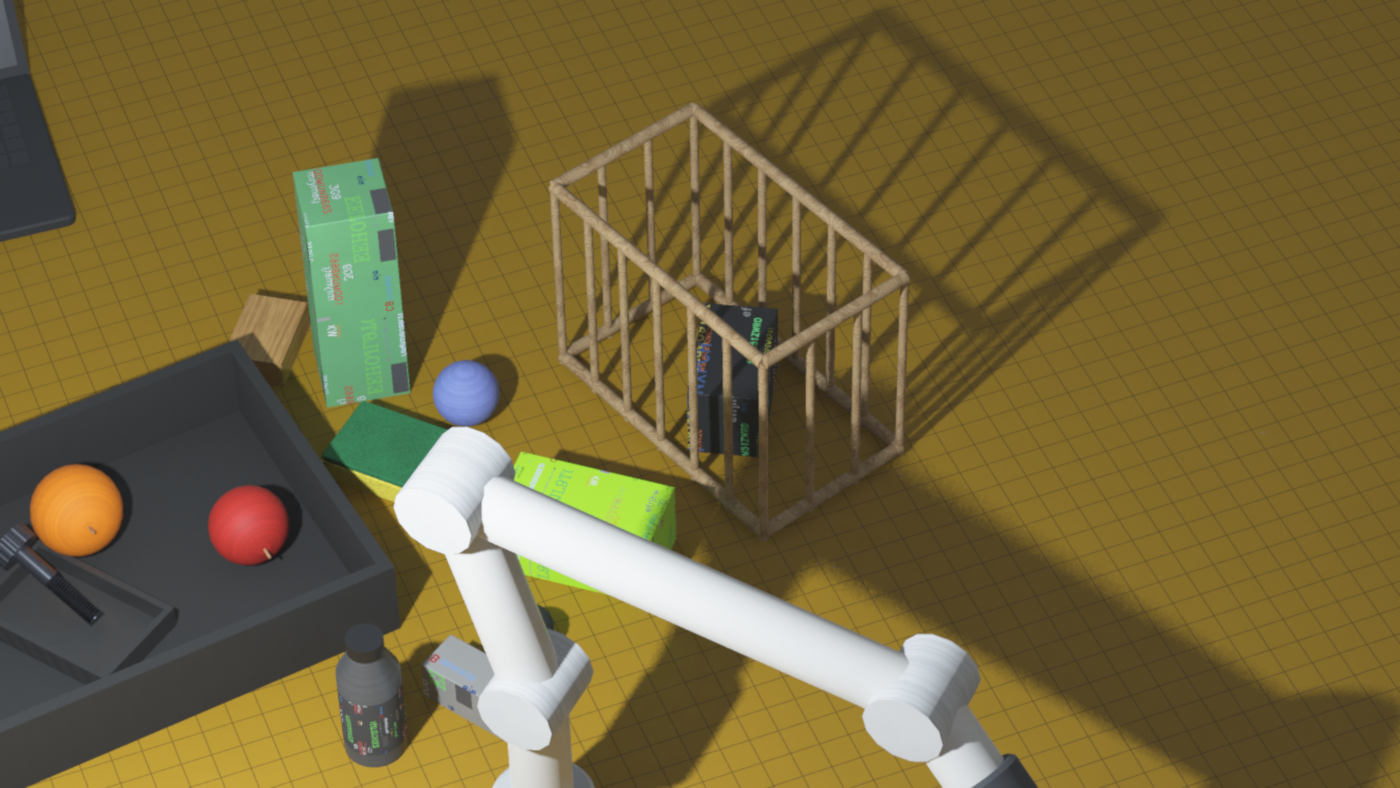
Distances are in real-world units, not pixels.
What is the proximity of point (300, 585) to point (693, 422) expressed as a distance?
352 mm

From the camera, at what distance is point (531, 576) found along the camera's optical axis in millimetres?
3281

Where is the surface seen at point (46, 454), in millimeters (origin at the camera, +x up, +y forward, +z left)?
(-51, 3329, 549)

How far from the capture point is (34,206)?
3584 mm

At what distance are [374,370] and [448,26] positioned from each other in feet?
1.63

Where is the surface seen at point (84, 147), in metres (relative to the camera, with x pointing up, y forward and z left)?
(0.227, 3.656, 0.567)

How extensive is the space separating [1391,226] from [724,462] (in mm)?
689

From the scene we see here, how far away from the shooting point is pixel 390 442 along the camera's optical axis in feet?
10.99

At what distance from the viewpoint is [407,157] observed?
11.944 feet

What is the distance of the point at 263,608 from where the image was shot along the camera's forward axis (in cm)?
325.6

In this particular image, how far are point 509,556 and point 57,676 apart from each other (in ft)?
1.67

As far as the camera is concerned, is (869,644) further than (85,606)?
No

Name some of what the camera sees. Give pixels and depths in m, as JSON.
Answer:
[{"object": "bottle", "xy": [371, 699], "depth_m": 3.082}, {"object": "ball", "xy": [466, 393], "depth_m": 3.361}]

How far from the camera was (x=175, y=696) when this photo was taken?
315.4cm

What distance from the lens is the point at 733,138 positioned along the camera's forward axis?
333.6 centimetres

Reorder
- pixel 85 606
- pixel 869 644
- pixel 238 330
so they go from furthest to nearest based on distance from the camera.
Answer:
pixel 238 330 → pixel 85 606 → pixel 869 644

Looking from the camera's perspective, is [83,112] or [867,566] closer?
[867,566]

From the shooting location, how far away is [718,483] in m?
3.34
